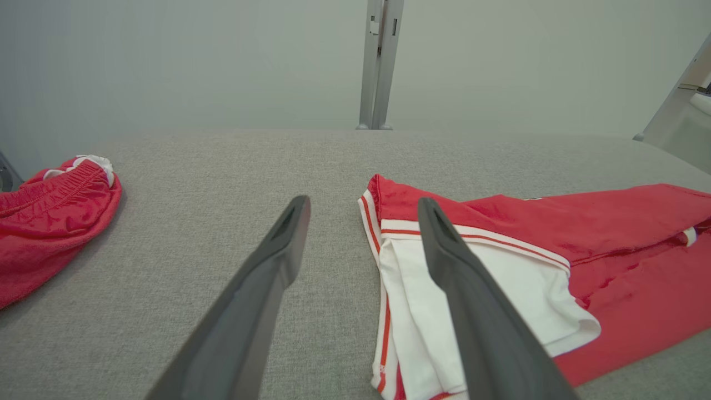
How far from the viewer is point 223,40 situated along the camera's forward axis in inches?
23.79

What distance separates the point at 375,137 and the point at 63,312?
0.387 metres

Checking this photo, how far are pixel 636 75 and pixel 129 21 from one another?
1358 mm

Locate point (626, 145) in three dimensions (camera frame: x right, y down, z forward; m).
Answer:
(0.516, -0.085, 0.494)

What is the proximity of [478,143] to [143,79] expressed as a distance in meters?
0.755

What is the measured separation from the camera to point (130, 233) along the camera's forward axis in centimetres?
24.7

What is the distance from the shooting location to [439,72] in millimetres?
709

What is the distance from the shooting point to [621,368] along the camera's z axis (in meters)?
0.186

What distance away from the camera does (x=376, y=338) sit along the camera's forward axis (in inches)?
7.52

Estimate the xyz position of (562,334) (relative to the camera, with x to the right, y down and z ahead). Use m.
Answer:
(0.140, 0.097, 0.176)

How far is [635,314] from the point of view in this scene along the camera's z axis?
201 mm

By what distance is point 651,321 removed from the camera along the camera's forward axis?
0.195 meters

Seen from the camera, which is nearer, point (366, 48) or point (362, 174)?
point (362, 174)

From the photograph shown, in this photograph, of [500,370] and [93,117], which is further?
[93,117]

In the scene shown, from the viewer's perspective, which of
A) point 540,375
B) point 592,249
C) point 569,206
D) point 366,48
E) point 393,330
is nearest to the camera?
point 540,375

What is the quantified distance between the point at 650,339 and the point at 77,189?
49.9 centimetres

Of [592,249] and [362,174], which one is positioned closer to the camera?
[592,249]

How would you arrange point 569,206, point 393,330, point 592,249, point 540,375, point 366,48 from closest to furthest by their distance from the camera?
point 540,375 < point 393,330 < point 592,249 < point 569,206 < point 366,48

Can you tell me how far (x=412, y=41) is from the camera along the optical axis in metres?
0.657

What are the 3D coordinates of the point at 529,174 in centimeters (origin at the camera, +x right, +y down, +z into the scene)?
(23.8, -2.2, 36.5)

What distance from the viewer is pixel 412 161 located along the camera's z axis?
36.9 cm

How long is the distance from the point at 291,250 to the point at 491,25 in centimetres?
79.3

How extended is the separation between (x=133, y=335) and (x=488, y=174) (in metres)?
0.393
